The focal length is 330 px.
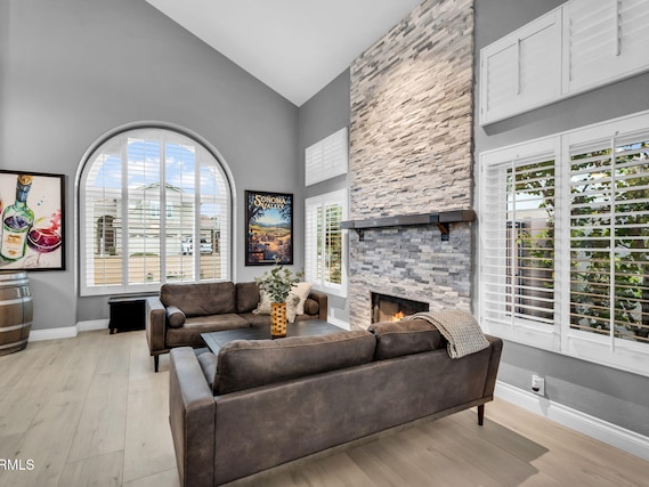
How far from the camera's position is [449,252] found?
11.2ft

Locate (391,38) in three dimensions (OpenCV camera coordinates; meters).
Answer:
(0.84, -2.59, 4.17)

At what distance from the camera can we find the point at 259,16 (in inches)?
181

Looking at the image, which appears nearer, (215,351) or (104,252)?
(215,351)

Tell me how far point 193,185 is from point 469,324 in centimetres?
496

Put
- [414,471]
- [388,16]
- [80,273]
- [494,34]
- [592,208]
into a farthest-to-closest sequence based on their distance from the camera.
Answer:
[80,273] > [388,16] > [494,34] > [592,208] > [414,471]

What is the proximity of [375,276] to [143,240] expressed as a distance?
3.77 m

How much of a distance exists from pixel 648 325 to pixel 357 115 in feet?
12.8

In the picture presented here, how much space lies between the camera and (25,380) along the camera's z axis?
3.21 m

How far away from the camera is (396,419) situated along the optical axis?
2.05 meters

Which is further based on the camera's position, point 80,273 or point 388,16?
point 80,273

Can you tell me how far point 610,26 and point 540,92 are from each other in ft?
1.72

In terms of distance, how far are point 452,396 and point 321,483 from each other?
3.40ft

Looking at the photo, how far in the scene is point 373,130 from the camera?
448 centimetres

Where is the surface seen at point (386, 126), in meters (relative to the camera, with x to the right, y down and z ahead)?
(0.79, -1.51, 4.26)

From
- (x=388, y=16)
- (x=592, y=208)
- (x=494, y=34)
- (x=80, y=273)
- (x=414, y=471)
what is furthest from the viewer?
(x=80, y=273)

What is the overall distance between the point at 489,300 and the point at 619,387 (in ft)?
3.42

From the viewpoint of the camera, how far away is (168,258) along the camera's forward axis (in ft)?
18.0

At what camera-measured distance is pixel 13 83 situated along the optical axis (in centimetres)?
431

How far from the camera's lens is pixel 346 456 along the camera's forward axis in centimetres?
213

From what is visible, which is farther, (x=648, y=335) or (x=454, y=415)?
(x=454, y=415)

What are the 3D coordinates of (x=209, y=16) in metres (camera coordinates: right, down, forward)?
(-1.75, -3.44, 4.96)

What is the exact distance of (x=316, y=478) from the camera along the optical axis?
193 centimetres
